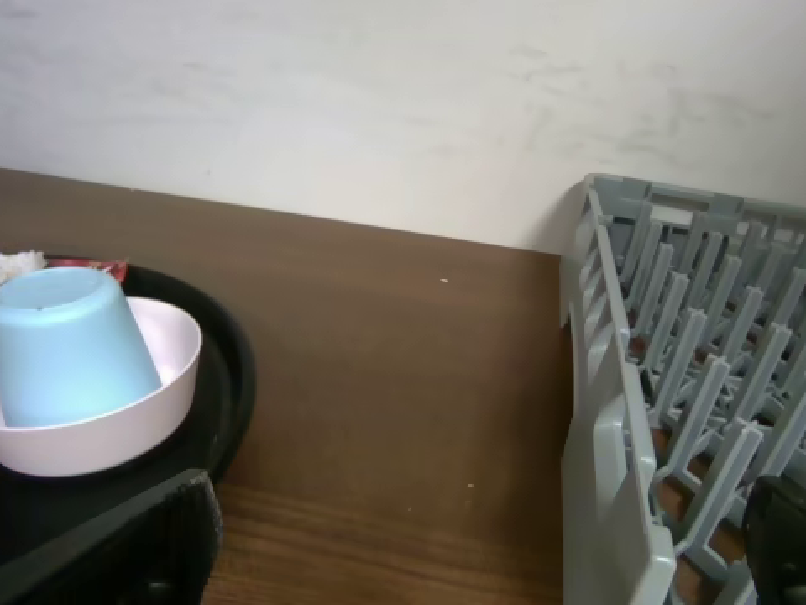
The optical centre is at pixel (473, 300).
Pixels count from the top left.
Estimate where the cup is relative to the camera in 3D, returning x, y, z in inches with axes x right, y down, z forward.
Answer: (-7.8, 1.0, 10.4)
